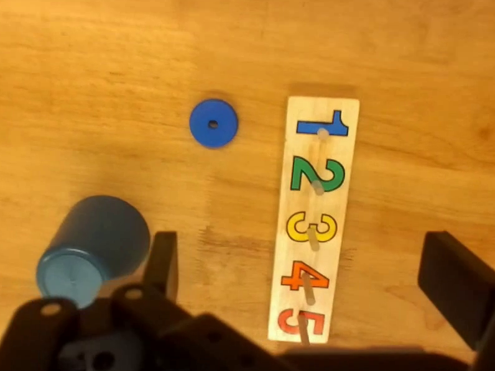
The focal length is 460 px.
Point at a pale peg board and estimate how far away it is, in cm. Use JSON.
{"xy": [313, 204], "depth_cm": 37.8}
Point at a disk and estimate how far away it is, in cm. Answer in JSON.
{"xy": [213, 137], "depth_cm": 36.7}
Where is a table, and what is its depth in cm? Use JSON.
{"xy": [8, 97], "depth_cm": 37.3}
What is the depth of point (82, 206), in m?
0.382
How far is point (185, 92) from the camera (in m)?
0.362
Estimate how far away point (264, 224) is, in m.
0.391
